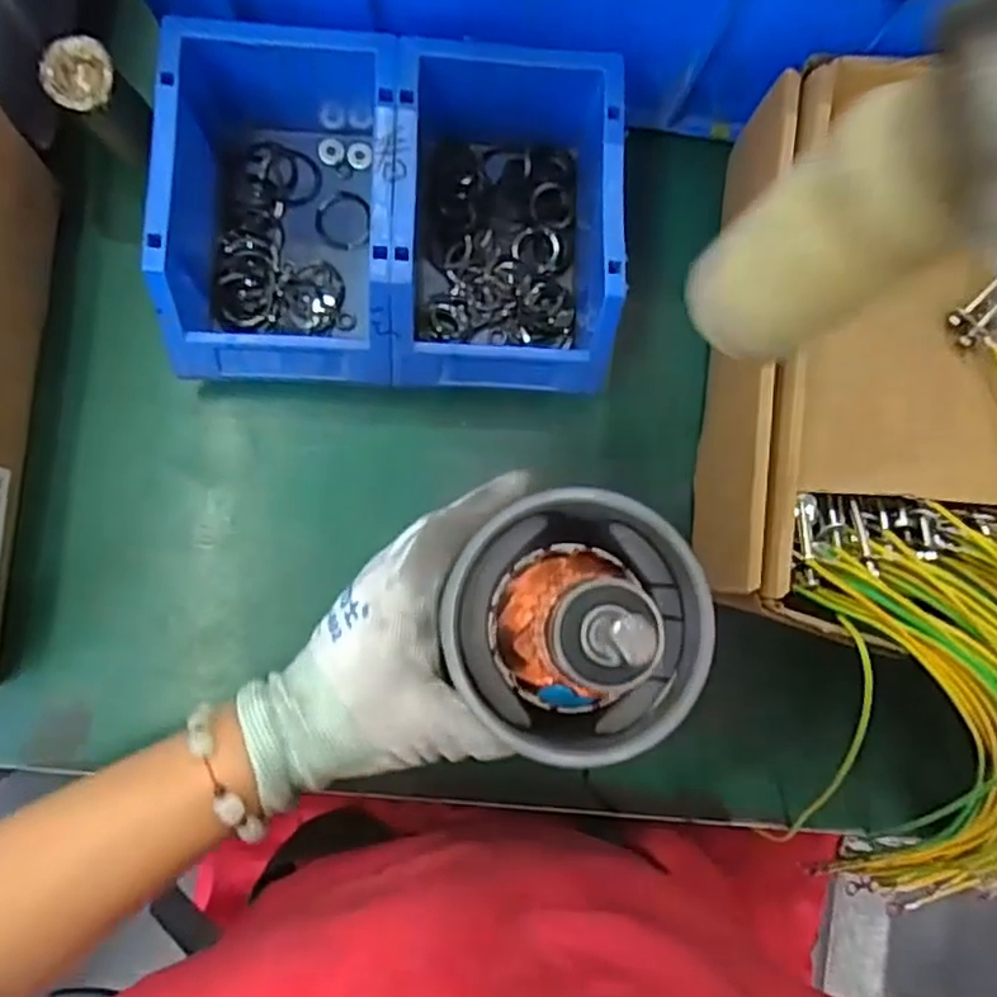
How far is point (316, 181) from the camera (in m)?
0.35
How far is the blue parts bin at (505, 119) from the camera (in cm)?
39.9
